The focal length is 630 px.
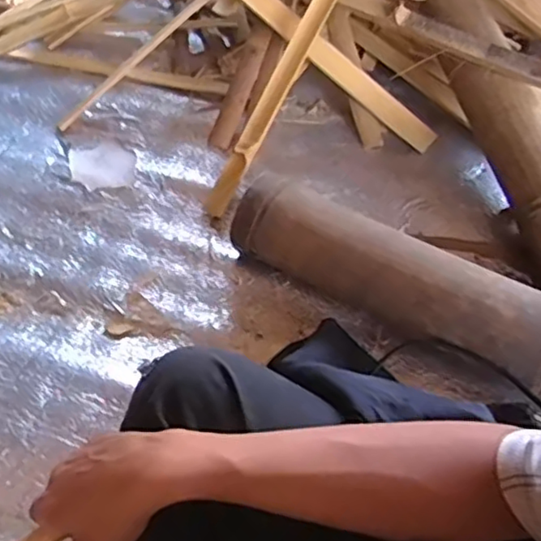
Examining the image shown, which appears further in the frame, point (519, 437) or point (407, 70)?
point (407, 70)

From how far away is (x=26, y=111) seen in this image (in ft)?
3.13

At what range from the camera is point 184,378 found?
0.54m

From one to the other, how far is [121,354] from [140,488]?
0.981 ft

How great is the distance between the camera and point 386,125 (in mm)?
946

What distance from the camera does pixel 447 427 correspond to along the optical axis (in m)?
0.49

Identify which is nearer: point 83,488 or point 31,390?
point 83,488

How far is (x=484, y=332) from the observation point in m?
0.68

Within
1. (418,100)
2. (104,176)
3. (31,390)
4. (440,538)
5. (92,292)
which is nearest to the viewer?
(440,538)

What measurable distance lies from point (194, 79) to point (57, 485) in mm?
723

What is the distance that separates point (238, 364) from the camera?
0.55 metres

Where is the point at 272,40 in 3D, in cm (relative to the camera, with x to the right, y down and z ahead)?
(0.1, -35.9, 94.8)

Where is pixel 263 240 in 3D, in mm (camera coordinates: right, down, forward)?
(-11, -39, 768)

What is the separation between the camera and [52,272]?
804 millimetres

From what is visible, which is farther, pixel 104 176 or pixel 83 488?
pixel 104 176

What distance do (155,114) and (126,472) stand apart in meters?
0.64

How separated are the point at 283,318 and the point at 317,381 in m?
0.20

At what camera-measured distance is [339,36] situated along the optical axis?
3.260ft

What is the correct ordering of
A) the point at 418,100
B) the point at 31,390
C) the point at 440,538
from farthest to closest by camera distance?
the point at 418,100
the point at 31,390
the point at 440,538

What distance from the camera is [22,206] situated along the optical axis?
84.9cm

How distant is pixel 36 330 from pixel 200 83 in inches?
19.58

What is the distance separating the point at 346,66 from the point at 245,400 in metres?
0.59

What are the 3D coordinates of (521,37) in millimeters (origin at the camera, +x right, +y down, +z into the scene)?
(412, -387, 1043)
